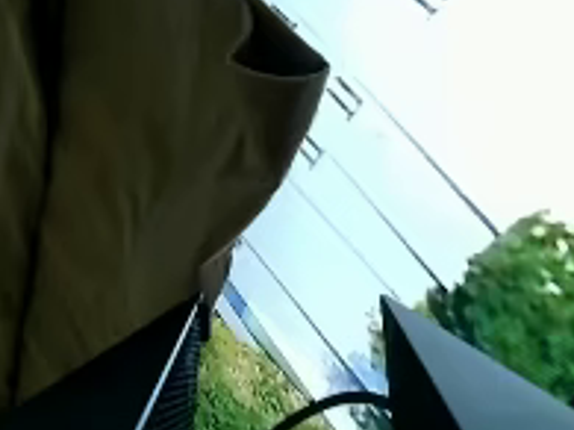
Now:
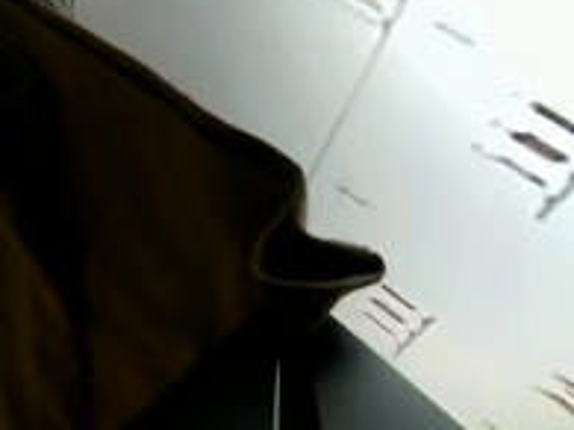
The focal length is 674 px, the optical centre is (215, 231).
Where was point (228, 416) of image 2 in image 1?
on the gripper
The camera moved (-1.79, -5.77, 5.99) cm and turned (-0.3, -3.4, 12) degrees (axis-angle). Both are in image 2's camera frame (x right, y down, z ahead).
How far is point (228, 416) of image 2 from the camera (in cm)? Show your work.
Match in image 1: it moves with the camera, so can't triangulate
Estimated depth ≈ 10.5 cm
